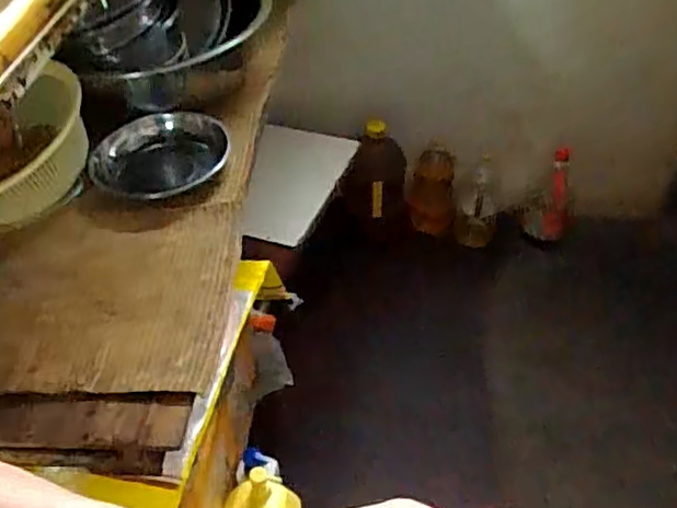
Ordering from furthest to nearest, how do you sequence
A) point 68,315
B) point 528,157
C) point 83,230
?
point 528,157 > point 83,230 > point 68,315

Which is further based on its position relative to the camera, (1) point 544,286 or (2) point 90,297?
(1) point 544,286

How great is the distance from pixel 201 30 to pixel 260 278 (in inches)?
15.74

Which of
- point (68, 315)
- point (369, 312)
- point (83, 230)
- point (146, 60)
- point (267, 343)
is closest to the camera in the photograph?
point (68, 315)

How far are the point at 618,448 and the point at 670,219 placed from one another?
2.524 feet

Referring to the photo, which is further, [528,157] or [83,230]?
[528,157]

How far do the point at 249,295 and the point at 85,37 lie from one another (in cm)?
44.2

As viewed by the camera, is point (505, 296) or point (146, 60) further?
point (505, 296)

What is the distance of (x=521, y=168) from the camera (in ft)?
5.952

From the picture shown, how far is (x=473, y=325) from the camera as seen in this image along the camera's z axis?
2.107m

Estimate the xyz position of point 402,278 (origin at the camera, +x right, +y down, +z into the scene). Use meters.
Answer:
(0.203, 0.078, 2.123)

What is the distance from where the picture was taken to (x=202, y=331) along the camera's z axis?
701 mm

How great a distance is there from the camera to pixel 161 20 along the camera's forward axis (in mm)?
961

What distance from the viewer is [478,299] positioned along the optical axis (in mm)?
2055

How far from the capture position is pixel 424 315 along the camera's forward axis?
7.130ft

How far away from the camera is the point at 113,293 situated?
29.29 inches

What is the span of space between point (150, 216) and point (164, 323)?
17.9 centimetres

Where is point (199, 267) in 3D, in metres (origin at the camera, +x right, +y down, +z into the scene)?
(-0.162, 0.016, 0.780)

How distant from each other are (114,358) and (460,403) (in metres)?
1.749

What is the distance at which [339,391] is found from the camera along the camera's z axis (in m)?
2.284

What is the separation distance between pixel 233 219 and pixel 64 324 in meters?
0.239

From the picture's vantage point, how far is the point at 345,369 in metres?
2.316

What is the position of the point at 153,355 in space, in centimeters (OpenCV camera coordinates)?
(-18.9, 10.4, 68.5)
